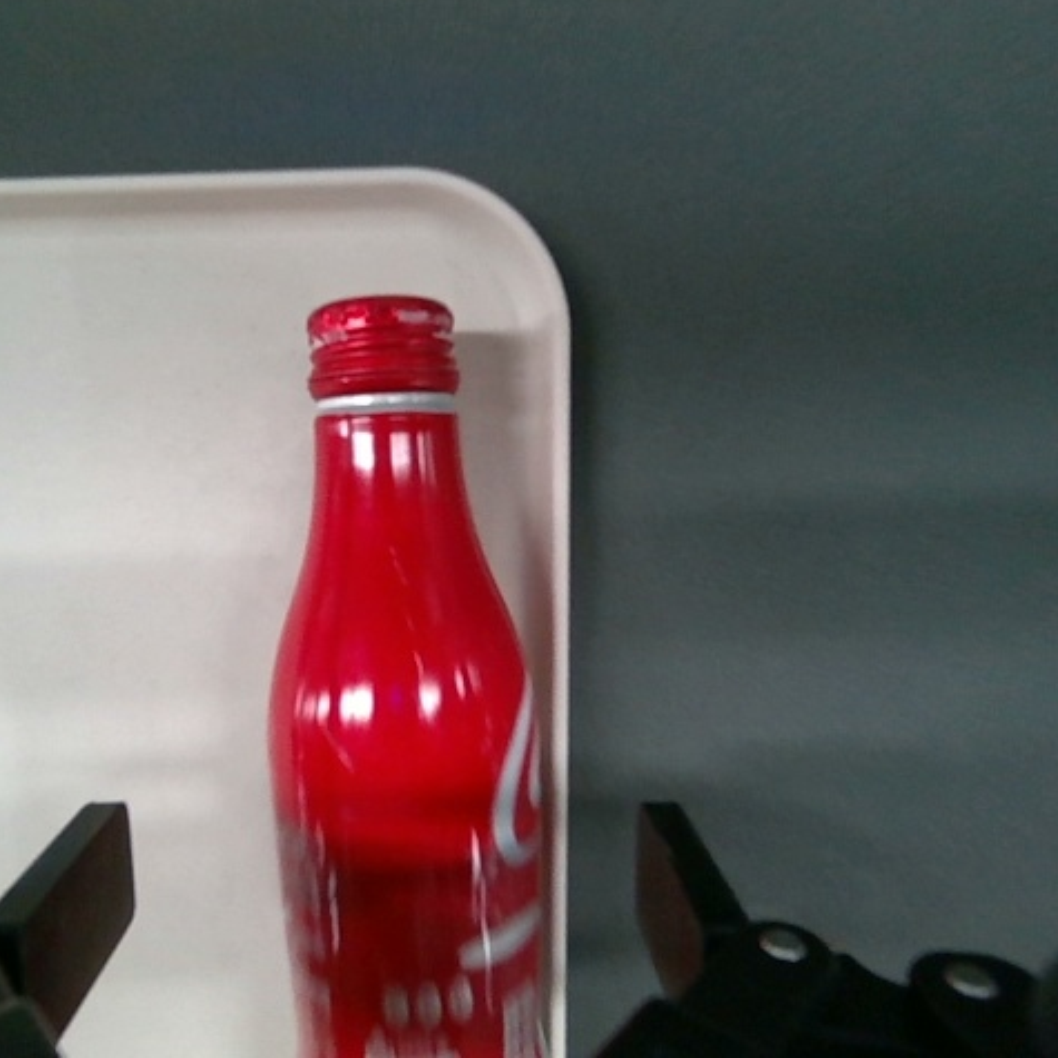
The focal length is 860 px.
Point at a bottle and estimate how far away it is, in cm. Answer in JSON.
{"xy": [408, 702], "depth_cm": 14.6}
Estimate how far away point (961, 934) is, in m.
0.19
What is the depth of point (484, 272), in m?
0.19
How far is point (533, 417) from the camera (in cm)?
18.8
